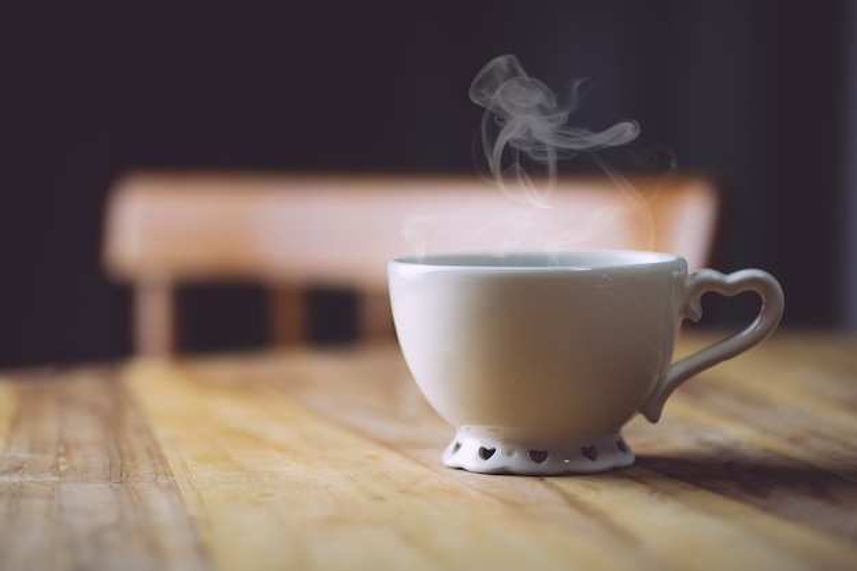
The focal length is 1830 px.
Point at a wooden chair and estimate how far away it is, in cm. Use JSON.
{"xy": [363, 234], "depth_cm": 108.6}
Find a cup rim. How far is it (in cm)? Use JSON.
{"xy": [541, 260], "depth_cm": 64.5}
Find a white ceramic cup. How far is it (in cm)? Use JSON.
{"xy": [556, 349], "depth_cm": 57.1}
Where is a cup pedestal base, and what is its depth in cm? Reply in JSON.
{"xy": [538, 456], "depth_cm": 59.0}
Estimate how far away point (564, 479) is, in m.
0.577
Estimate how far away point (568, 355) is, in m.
0.572
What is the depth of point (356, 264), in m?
1.086
